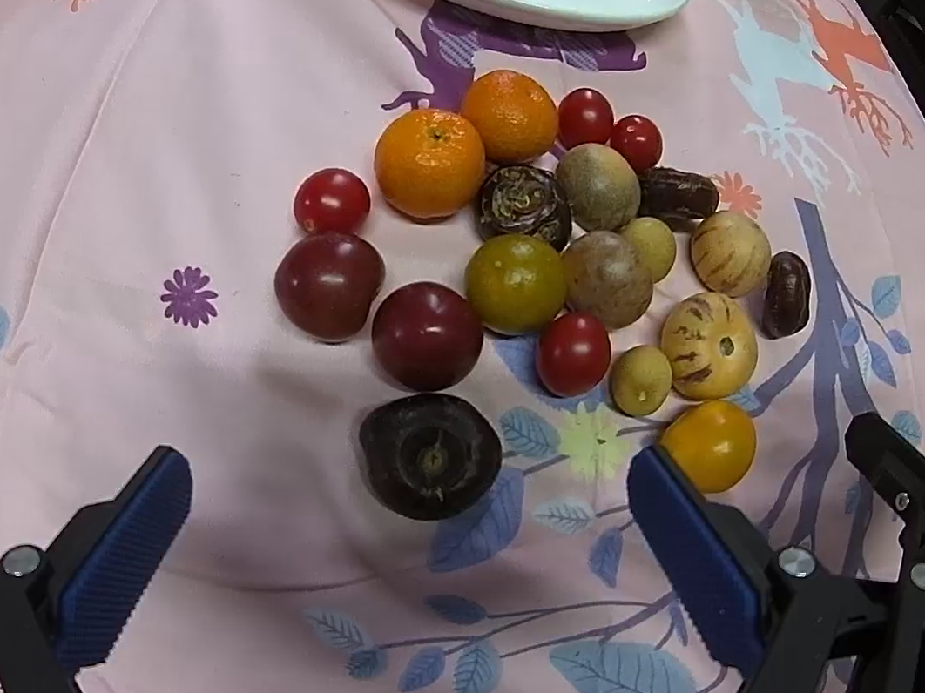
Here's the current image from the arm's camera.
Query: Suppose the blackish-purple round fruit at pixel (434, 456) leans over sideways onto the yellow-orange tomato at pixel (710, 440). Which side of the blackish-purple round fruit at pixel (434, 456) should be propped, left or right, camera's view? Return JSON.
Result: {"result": "right"}
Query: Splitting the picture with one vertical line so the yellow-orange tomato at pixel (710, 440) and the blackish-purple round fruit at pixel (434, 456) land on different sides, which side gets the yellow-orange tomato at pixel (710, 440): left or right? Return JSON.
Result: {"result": "right"}
